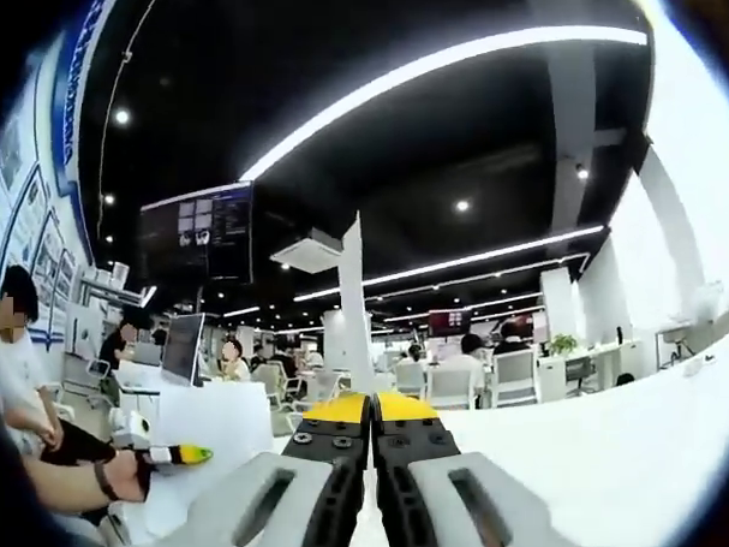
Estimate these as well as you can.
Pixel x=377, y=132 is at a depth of 7.2 feet.
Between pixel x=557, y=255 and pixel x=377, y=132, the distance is 15.6 feet.
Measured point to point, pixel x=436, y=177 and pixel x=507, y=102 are 4.1 feet apart.
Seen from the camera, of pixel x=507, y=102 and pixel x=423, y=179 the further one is pixel x=423, y=179.
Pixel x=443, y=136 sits 7.1 feet from the camera.
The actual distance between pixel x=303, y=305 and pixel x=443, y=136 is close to 14.5 feet.
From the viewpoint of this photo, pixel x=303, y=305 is 17.8 feet away.
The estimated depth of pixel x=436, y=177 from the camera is 8.9 feet.
